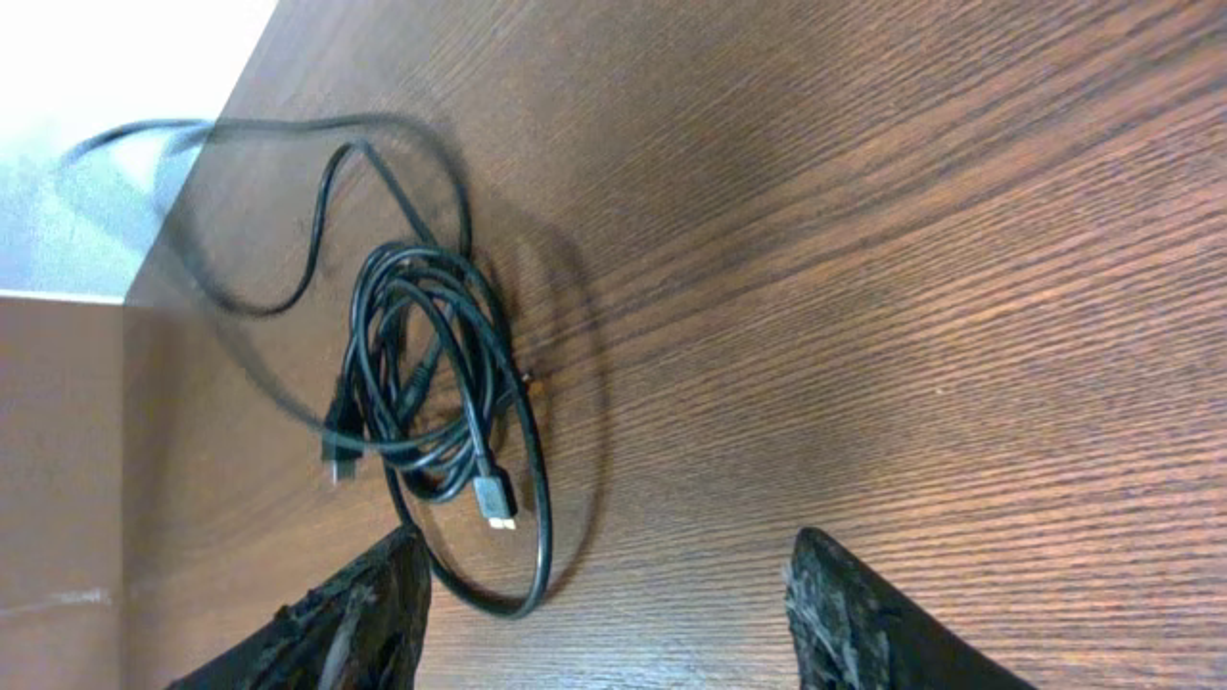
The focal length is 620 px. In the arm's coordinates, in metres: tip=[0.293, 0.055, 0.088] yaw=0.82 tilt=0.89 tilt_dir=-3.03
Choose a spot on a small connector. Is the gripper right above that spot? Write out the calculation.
Small connector: pixel (491, 487)
Going straight down, the gripper lands at: (863, 500)
Offset right in the picture ≈ -0.145 m
Offset up in the picture ≈ -0.009 m (measured parallel to the ground, though from here the point appears above the landing spot)
Picture right, in the arm's axes = (cos(yaw), sin(yaw)) = (cos(0.82), sin(0.82)) = (0.682, 0.731)
Picture up, in the arm's axes = (-sin(yaw), cos(yaw)) = (-0.731, 0.682)
Move = offset right × picture right + offset up × picture up = -0.145 × (0.682, 0.731) + (-0.009) × (-0.731, 0.682) = (-0.092, -0.112) m
New position = tip + move = (0.293, 0.055) + (-0.092, -0.112) = (0.201, -0.057) m
Length of the move = √((-0.092)² + (-0.112)²) = 0.145 m
Lined up (within 0.02 m)? 0.145 ≥ 0.02, so no
